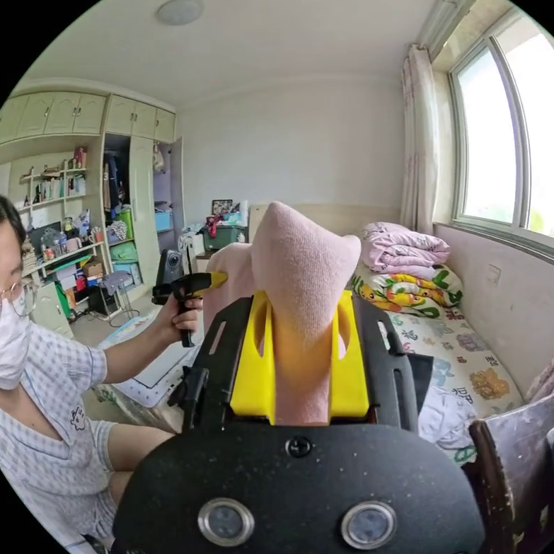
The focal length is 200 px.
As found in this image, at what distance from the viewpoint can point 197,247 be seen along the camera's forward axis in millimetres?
3092

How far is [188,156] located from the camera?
3173 millimetres

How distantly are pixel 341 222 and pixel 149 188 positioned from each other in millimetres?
3290

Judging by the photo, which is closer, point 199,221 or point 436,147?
point 436,147

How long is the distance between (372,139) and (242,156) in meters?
2.016

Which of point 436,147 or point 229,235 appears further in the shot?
point 229,235

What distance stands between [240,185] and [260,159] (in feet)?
1.732

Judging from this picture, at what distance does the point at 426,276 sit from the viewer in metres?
1.197

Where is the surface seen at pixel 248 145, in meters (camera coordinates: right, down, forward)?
(-0.498, -2.124, 2.858)

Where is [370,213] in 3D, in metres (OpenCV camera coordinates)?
(1.357, -0.968, 2.670)

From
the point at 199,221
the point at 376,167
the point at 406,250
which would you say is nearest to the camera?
the point at 406,250

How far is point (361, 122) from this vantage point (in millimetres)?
2277

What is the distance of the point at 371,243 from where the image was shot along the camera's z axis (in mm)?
1307

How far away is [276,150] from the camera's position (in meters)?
2.779

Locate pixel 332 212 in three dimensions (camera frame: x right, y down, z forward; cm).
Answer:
(80.8, -97.6, 283.4)

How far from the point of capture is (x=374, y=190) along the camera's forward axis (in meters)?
2.558

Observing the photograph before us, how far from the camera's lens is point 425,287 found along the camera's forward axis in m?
1.183

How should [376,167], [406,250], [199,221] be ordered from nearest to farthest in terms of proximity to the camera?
[406,250]
[376,167]
[199,221]

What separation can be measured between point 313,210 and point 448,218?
185.7cm

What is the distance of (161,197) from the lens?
3.464 m

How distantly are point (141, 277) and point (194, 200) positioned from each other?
1653mm

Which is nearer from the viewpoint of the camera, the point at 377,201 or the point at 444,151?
the point at 444,151

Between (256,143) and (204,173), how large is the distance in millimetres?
1061
